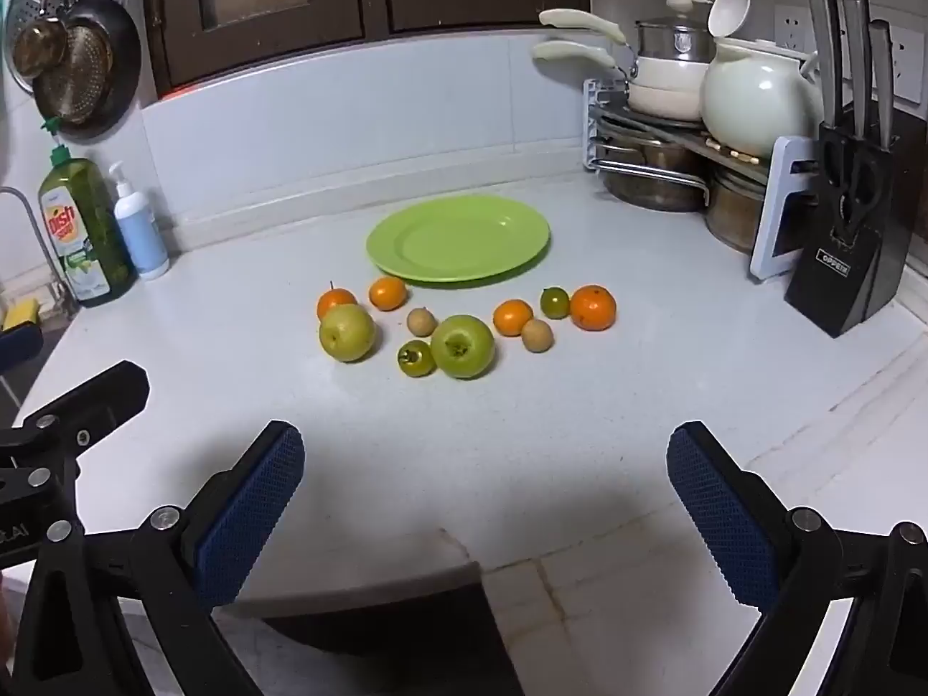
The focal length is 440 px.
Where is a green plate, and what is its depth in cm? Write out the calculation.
Pixel: (469, 237)
Opposite edges: (366, 248), (549, 229)
Span in pixels = √((549 − 366)² + (248 − 229)²) = 184 px
Actual span ≈ 21.9 cm
Depth = focal length × actual span ÷ span in pixels = 440 × 21.9 ÷ 184 = 52.4 cm
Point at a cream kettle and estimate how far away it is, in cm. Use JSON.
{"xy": [760, 87], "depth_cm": 35.5}
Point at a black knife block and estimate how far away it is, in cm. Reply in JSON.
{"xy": [844, 279], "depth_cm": 32.6}
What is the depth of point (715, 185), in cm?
50.5
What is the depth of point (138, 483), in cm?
24.9
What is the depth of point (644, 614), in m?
0.181
